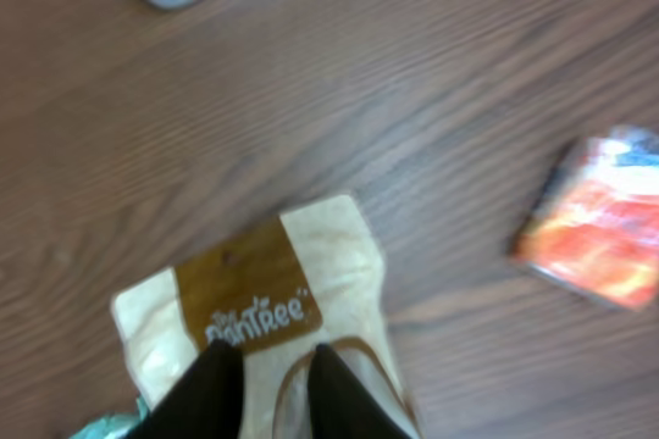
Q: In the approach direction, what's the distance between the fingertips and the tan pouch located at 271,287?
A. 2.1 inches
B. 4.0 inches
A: B. 4.0 inches
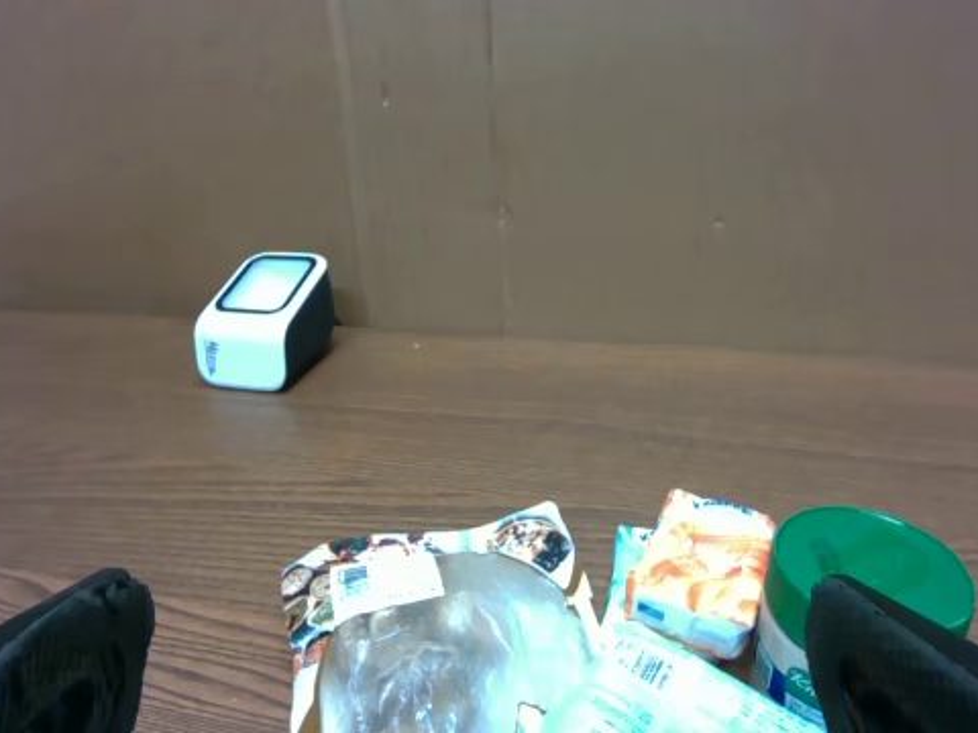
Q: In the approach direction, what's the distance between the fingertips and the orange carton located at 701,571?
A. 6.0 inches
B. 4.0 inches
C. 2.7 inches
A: A. 6.0 inches
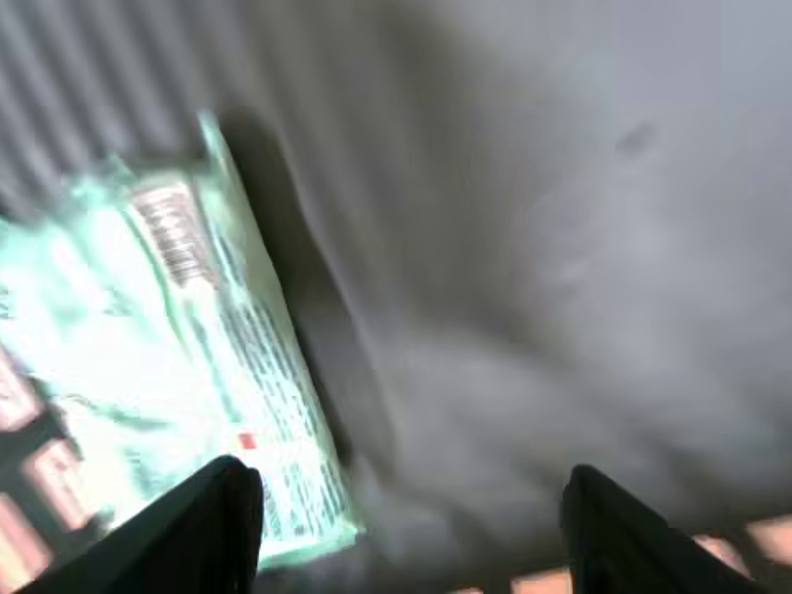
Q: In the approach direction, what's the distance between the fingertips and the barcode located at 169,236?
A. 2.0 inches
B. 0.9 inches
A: A. 2.0 inches
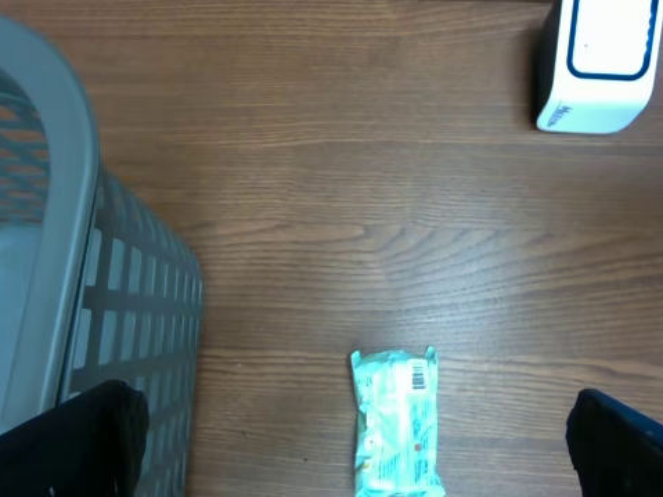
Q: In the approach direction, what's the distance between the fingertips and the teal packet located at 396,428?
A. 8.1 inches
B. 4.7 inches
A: A. 8.1 inches
